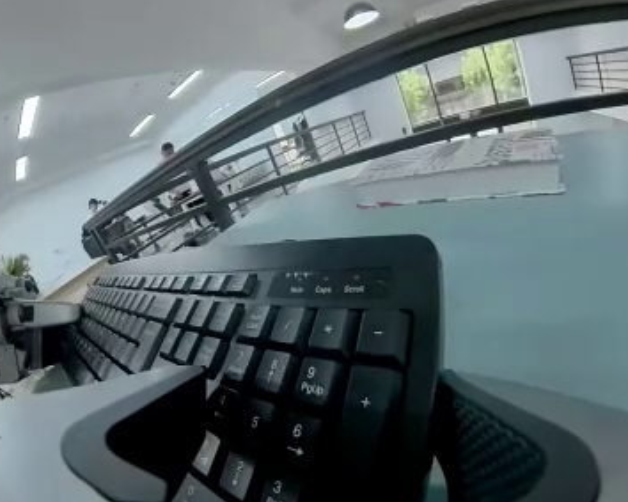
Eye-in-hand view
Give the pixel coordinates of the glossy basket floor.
I can't see the glossy basket floor here.
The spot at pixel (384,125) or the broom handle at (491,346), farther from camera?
I don't see any broom handle in this image.
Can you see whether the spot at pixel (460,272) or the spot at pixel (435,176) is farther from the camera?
The spot at pixel (435,176).
